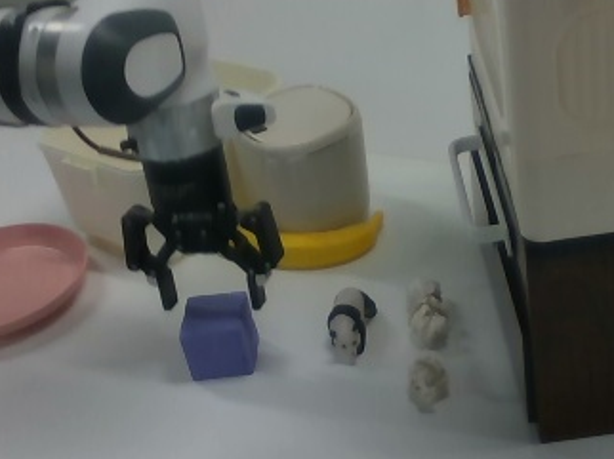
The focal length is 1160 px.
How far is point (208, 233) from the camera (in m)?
1.06
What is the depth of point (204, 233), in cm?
105.8
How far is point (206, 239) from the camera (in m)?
1.06
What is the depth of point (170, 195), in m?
1.03
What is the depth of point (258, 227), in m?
1.05
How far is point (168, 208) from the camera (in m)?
1.03
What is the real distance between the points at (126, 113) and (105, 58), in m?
0.05
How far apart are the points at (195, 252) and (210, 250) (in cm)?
1.6
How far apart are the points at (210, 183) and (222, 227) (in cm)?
4.8
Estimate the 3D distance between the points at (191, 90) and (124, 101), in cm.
9.8
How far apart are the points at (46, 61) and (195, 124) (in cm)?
15.1
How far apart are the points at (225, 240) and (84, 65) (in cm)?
24.4
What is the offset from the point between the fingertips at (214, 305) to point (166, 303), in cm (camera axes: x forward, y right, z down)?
-0.1, -4.6, -0.2
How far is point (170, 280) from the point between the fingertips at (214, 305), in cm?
5.0
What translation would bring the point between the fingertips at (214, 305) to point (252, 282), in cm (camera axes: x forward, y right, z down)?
-3.5, 4.0, -2.4
